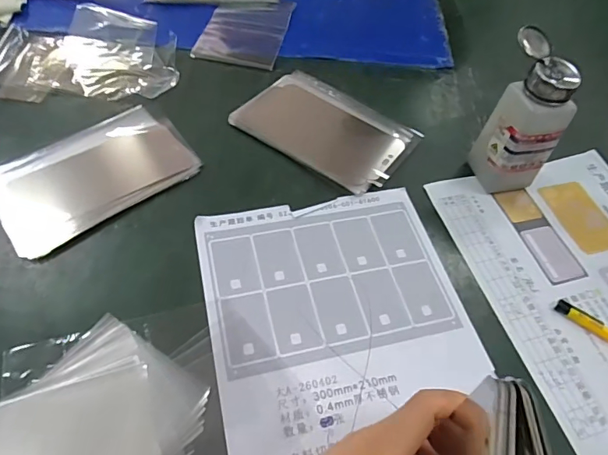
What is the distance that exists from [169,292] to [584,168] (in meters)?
0.44

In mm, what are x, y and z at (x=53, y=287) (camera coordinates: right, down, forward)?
(-201, 48, 367)

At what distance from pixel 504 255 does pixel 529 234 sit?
1.60 inches

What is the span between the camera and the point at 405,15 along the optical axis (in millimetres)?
647

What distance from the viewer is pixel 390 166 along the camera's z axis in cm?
47.0

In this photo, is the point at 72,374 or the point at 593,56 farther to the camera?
the point at 593,56

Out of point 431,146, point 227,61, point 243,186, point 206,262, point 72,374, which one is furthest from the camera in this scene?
point 227,61

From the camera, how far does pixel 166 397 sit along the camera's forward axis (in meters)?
0.33

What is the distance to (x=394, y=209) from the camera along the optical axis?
0.45m

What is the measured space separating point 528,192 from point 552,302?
13.0 centimetres

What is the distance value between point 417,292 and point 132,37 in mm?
459

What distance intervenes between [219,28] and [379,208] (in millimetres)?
335

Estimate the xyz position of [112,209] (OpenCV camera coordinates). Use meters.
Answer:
(-0.172, -0.016, 0.411)

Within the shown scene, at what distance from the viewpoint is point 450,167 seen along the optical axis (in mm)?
482

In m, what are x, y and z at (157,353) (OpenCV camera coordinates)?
(-0.110, 0.095, 0.344)

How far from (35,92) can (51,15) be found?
0.15 metres

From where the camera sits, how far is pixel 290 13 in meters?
0.62

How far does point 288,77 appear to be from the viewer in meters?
0.54

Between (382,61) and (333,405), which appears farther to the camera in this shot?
(382,61)

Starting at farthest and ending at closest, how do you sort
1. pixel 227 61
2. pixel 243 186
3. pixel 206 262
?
1. pixel 227 61
2. pixel 243 186
3. pixel 206 262

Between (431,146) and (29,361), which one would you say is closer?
(29,361)

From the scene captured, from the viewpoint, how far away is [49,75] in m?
0.51

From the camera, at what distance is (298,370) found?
0.34 m
